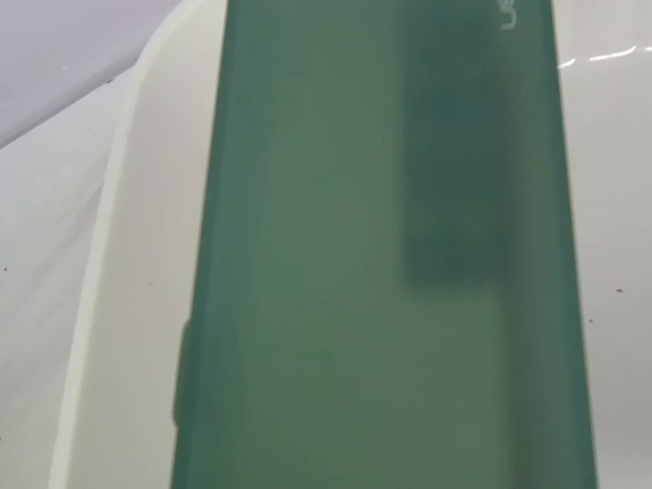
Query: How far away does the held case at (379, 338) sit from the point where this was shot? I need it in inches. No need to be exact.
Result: 3
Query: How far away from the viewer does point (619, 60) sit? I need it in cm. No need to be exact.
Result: 21
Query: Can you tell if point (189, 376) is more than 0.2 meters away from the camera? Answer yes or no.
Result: No
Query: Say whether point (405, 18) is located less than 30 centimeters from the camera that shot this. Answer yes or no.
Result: Yes
